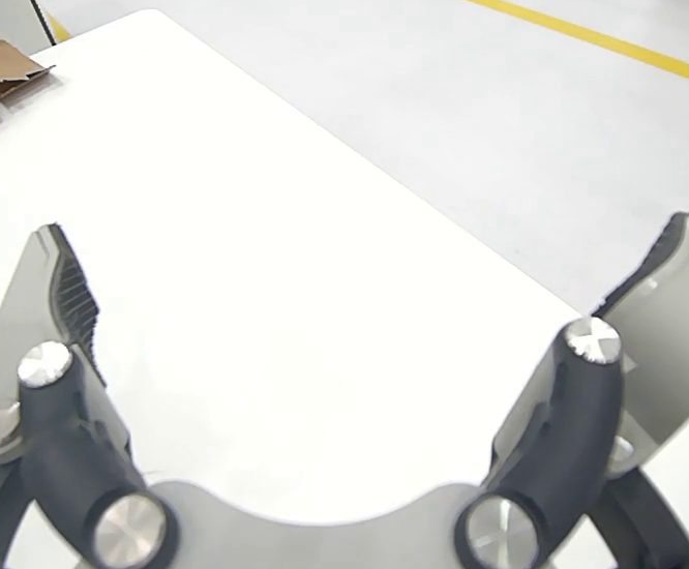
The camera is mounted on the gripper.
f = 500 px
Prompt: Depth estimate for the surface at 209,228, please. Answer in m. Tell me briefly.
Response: Along the camera's viewing axis, the surface at 209,228 is 0.452 m out.

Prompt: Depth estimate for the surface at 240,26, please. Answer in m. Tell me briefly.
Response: Along the camera's viewing axis, the surface at 240,26 is 1.744 m out.

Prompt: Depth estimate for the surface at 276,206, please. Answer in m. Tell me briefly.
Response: Along the camera's viewing axis, the surface at 276,206 is 0.459 m out.

